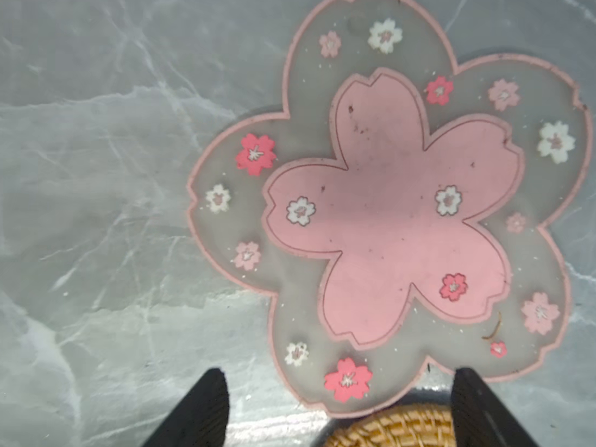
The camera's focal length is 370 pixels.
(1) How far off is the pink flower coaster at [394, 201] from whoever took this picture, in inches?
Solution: about 5.5 inches
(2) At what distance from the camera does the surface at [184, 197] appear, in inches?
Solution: about 5.9 inches
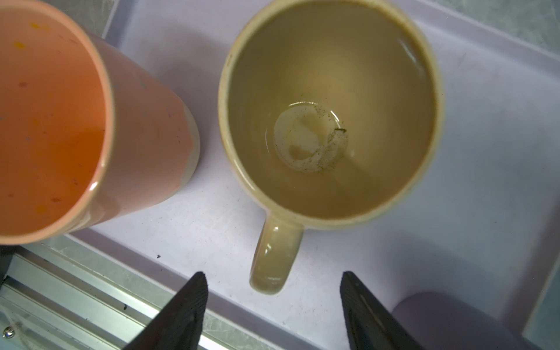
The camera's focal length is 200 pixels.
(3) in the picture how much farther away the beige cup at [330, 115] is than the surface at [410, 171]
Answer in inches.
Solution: about 2.8 inches
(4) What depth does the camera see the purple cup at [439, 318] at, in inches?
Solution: about 5.2 inches
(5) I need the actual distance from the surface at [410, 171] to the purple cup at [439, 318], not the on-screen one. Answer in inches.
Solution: about 4.8 inches
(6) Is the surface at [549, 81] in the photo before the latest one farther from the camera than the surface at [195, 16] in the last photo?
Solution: no
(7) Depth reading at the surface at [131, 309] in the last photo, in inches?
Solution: about 7.0 inches
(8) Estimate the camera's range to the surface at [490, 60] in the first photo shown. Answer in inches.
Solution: about 5.0 inches
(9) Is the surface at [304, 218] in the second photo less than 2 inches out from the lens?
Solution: no
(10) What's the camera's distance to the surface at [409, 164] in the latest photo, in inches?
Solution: about 3.1 inches
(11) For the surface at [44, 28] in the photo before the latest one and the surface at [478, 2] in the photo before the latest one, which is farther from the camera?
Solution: the surface at [44, 28] in the photo before the latest one
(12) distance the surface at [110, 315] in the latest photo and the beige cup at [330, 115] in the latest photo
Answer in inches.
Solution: about 9.9 inches
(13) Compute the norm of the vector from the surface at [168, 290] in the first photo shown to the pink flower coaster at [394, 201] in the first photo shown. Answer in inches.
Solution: about 3.8 inches
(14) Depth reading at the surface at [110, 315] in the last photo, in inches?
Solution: about 7.0 inches
